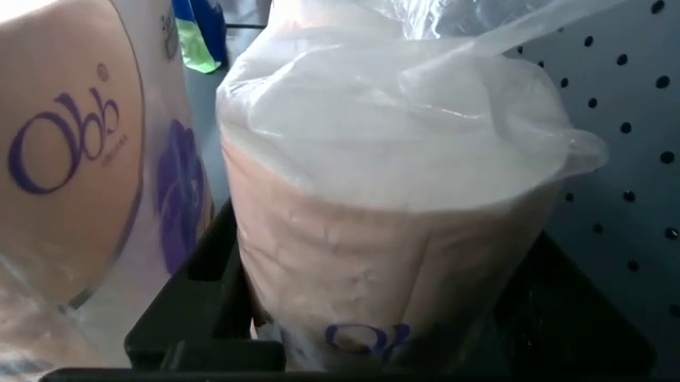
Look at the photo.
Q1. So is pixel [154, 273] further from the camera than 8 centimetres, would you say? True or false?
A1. True

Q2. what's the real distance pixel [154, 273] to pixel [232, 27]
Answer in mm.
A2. 482

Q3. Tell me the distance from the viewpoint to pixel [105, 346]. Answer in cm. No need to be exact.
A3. 12

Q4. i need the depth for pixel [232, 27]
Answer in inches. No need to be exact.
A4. 21

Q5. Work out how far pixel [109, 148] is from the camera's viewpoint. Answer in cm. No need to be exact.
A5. 11

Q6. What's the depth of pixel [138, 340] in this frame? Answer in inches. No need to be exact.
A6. 3

